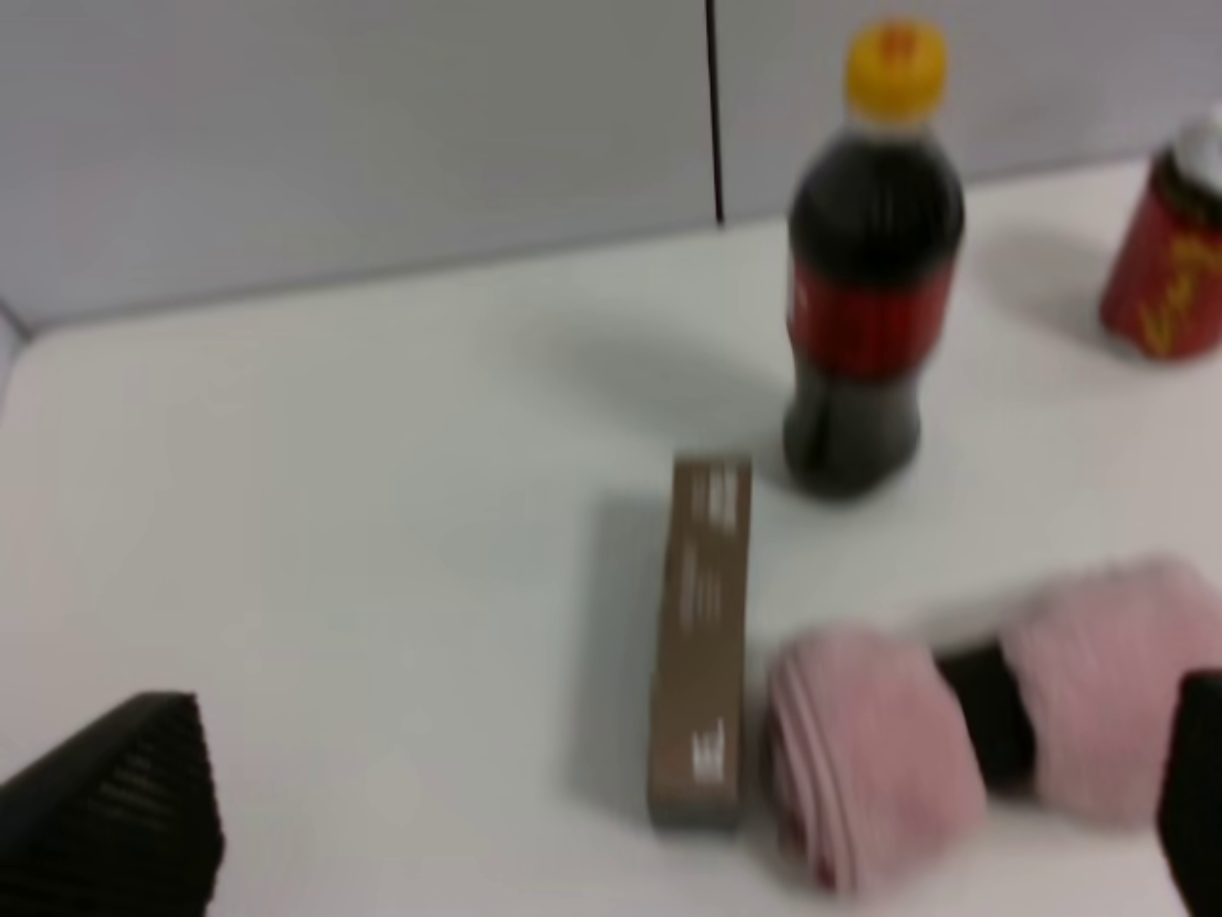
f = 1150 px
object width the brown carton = 3.1 centimeters
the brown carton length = 14.2 centimeters
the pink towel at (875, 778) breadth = 7.2 centimeters
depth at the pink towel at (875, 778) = 39.1 centimeters
